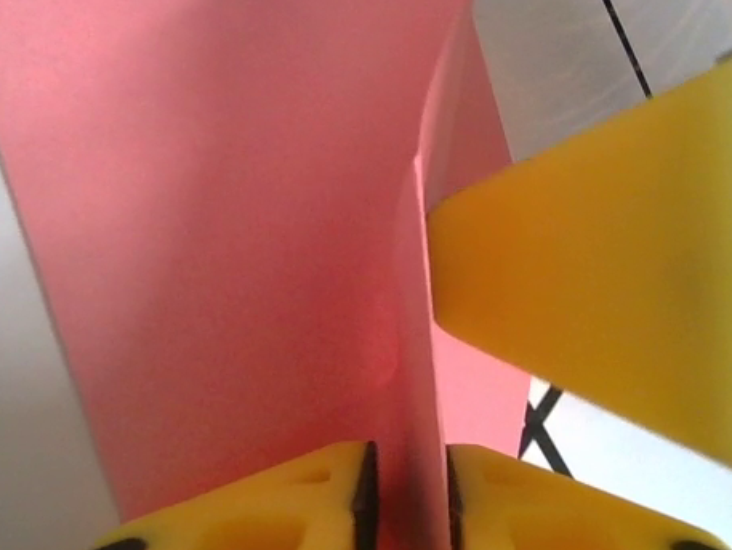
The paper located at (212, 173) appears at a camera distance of 9 centimeters.
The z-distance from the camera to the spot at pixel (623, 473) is 15 centimeters.
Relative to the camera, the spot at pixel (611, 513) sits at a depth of 7 centimeters.
